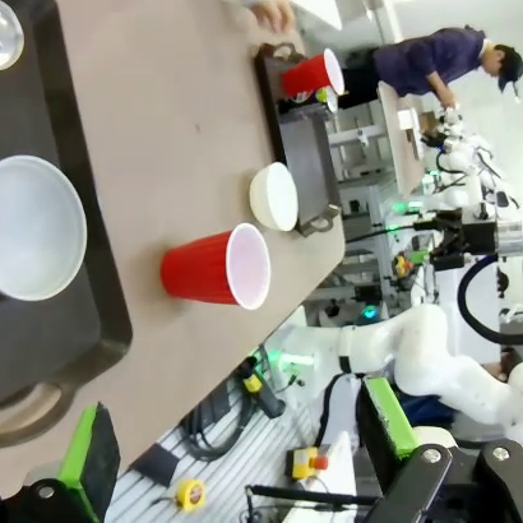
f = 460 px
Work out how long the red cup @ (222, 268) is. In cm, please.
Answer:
13.2 cm
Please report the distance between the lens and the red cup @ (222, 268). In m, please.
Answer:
0.487 m
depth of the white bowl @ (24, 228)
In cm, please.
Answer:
36.8 cm
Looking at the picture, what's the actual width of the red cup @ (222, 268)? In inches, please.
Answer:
3.0 in
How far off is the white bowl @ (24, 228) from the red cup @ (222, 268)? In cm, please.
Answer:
21.0 cm
